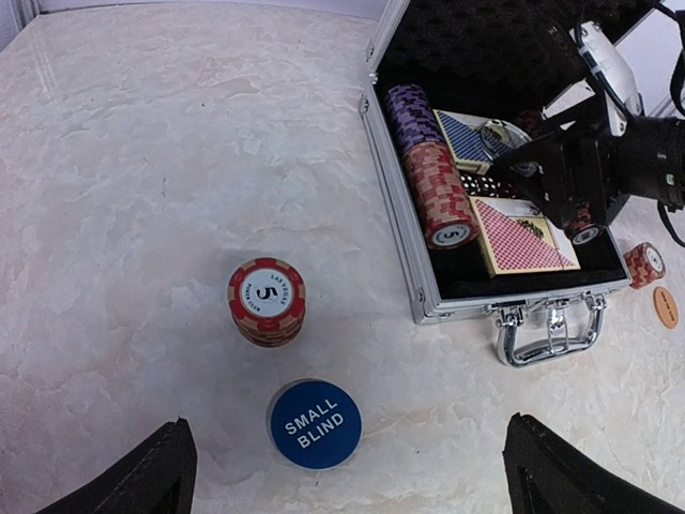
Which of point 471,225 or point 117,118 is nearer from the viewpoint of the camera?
point 471,225

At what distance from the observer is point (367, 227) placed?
0.26 meters

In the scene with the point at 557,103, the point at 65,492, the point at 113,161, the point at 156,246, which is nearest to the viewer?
the point at 65,492

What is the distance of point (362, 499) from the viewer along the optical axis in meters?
0.17

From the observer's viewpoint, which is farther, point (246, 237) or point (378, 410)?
point (246, 237)

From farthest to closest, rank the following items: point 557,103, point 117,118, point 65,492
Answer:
1. point 557,103
2. point 117,118
3. point 65,492

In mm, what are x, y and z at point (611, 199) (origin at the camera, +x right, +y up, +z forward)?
(176, 38, 204)

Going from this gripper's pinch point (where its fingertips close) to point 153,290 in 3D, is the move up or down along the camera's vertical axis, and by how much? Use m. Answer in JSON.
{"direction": "up", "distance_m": 0.031}

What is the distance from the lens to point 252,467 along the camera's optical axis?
172mm

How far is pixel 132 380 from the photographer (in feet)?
0.58

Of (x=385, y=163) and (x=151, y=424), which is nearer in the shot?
(x=151, y=424)

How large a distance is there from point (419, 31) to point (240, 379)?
285 millimetres

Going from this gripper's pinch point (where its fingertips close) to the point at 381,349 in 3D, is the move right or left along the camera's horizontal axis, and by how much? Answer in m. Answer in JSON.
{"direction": "right", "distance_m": 0.021}

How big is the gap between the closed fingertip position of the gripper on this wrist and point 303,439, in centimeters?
10.2

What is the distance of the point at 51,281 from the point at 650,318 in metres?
0.51

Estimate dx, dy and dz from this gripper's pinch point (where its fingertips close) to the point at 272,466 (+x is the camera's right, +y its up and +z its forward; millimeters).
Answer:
(-38, -58, 81)

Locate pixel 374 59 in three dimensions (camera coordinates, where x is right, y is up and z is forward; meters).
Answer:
(0.025, 0.163, 0.282)

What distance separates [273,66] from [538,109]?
0.899 ft

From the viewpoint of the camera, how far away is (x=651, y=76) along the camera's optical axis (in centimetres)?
51.2

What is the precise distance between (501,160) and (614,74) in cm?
11.9

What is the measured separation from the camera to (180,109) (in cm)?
28.2

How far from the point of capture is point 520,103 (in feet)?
1.10

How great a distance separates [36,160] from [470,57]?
14.95 inches

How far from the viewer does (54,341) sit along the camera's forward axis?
0.572 ft

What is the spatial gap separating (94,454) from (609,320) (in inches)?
15.42

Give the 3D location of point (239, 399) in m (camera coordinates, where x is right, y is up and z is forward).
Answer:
(-0.056, -0.077, 0.189)

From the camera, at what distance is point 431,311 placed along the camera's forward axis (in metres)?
0.21
